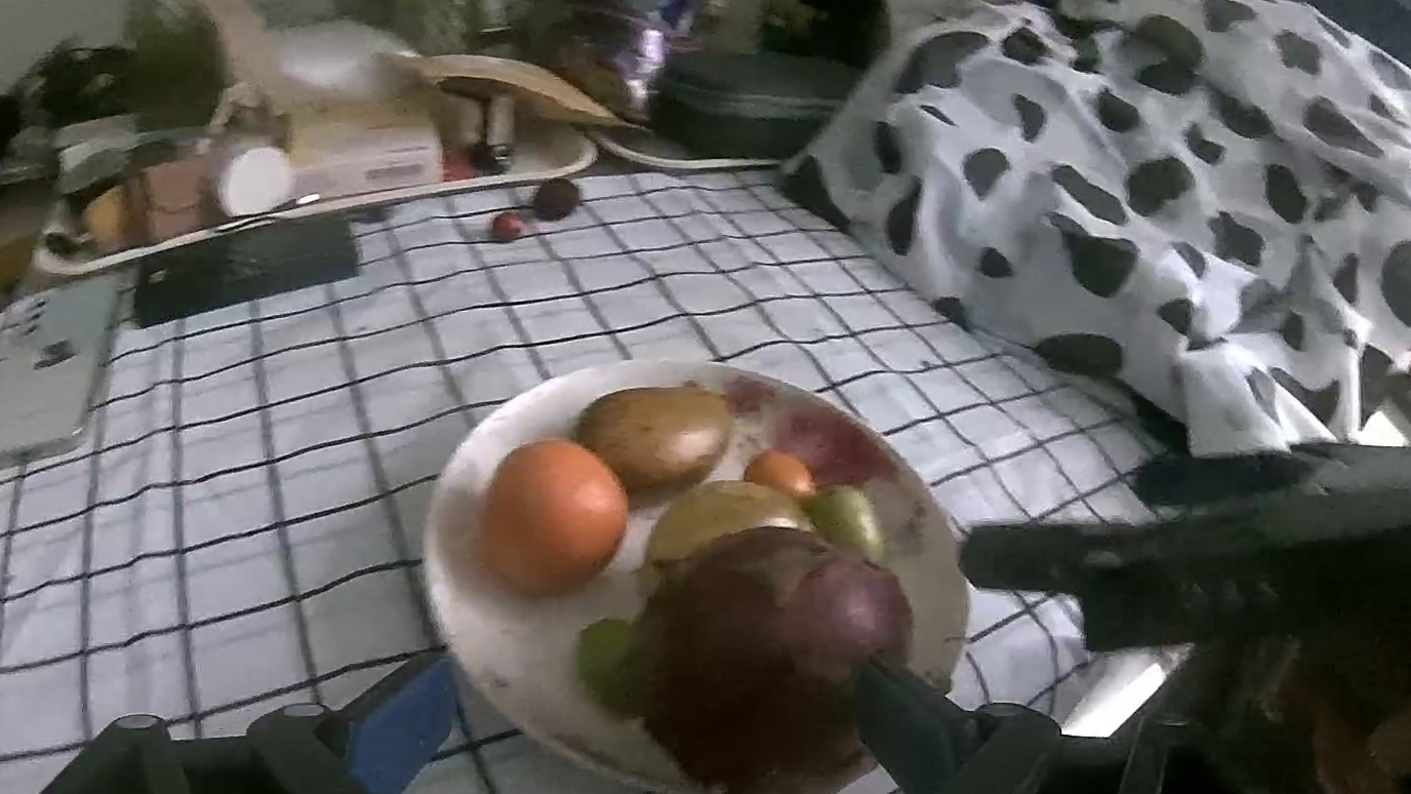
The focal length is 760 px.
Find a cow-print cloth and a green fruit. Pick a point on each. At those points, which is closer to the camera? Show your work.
Cow-print cloth: at (1160, 176), depth ≈ 50.4 cm
Green fruit: at (607, 644), depth ≈ 24.6 cm
Compare the depths: 24.6 < 50.4
Answer: green fruit
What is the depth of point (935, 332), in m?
0.462
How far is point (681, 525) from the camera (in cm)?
25.5
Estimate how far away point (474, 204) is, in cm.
49.4
